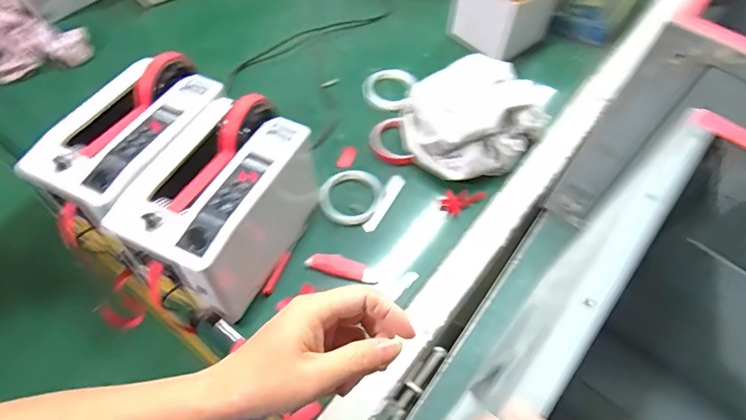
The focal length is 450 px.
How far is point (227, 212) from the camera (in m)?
0.487
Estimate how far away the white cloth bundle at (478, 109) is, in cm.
68.4
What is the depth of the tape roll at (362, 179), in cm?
65.7
